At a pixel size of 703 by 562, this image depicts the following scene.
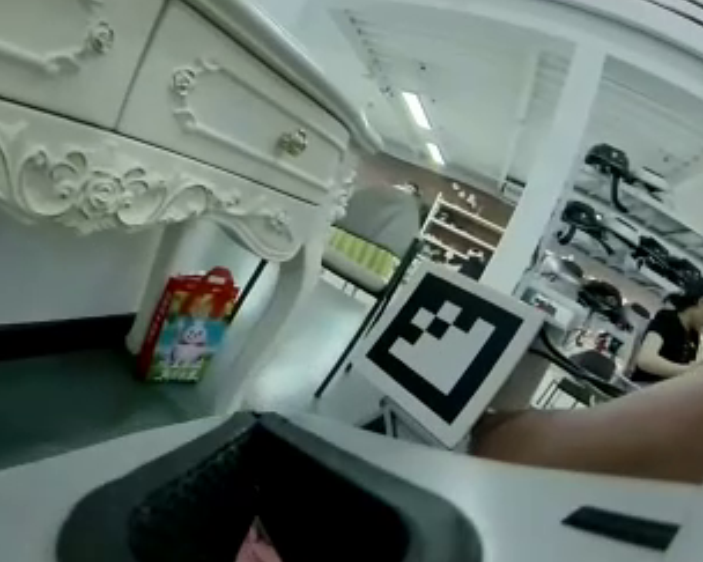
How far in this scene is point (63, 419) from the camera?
0.54 m

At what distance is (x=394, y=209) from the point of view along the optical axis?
1.51 meters

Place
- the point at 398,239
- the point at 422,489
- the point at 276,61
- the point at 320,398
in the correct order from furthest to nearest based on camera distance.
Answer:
1. the point at 398,239
2. the point at 320,398
3. the point at 276,61
4. the point at 422,489

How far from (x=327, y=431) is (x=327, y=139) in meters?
0.42

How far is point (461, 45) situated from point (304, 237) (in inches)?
131.62

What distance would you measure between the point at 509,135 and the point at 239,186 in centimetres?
485.1

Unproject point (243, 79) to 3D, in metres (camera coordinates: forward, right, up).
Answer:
(0.289, -0.095, 0.193)

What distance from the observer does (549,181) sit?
2.20 meters

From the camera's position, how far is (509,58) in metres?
2.75

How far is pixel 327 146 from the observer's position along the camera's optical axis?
1.504 ft

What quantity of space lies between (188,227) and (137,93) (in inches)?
23.00

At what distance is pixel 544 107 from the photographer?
3.37 meters

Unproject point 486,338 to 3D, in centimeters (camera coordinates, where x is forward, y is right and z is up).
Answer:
(14.1, 5.4, -2.3)

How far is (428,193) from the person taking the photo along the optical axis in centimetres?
549.2

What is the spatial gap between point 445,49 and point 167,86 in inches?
147.59

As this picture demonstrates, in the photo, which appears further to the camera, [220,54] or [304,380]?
[304,380]

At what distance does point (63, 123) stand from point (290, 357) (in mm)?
1272

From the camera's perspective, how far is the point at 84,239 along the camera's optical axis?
0.60 meters

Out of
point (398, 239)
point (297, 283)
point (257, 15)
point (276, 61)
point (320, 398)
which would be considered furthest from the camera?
point (398, 239)

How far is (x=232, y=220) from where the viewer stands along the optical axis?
0.38m

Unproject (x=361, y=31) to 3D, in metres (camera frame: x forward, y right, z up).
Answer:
(3.407, 0.258, 2.760)

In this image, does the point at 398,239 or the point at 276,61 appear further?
the point at 398,239

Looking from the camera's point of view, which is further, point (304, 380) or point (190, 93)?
point (304, 380)
